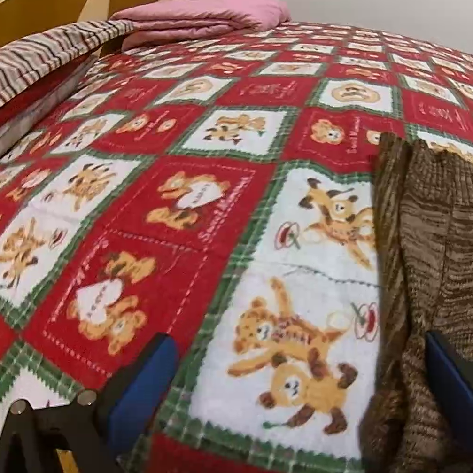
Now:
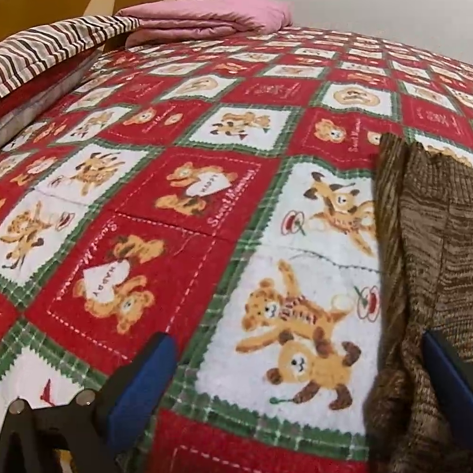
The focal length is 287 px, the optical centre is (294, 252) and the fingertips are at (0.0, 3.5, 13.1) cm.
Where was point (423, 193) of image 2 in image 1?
[426, 195]
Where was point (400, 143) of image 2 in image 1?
[401, 142]
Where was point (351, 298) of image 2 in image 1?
[347, 316]
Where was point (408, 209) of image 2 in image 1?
[409, 215]
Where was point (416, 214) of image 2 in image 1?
[417, 220]
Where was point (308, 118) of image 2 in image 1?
[305, 118]
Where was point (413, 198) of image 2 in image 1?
[414, 202]
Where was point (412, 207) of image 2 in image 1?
[413, 212]
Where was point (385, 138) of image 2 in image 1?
[384, 139]
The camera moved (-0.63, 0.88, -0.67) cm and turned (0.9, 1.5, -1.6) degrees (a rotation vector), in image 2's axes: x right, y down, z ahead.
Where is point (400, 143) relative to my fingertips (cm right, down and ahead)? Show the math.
Same point in image 1: (401, 142)
Lens distortion: too large to triangulate
Depth ≈ 18.6 cm
Right of the camera ≈ 7.7 cm
Down from the camera ≈ -7.9 cm
Offset = (right, down, depth) − fingertips = (7.7, -7.9, 18.6) − (0.0, 3.5, 13.1) = (7.7, -11.4, 5.5) cm
Between the fingers? no
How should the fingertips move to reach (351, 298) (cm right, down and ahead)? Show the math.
Same point in image 1: (347, 316)
Lens distortion: small
With the camera's turn undone = (347, 316) rotated by (-0.9, -1.5, 1.6) degrees = (338, 322)
Parallax in y = 322 − 298 = 24 px
Pixels from centre = 322 − 252 = 70 px
Depth = (focal length × move down − pixels from centre × move ahead) / parallax = (287 × 0.88 − 70 × (-0.67)) / 24 = (252.56 − (-46.9)) / 24 = 299.46 / 24 = 12.5 cm
Right of the camera = (x − centre x) × depth / focal length = (351 − 294) × 12.5 / 287 = 2.5 cm
Down from the camera = (y − centre y) × depth / focal length = (298 − 252) × 12.5 / 287 = 2.0 cm
Offset = (right, down, depth) − fingertips = (2.5, 2.0, 12.5) − (0.0, 3.5, 13.1) = (2.5, -1.5, -0.6) cm
Between the fingers? maybe
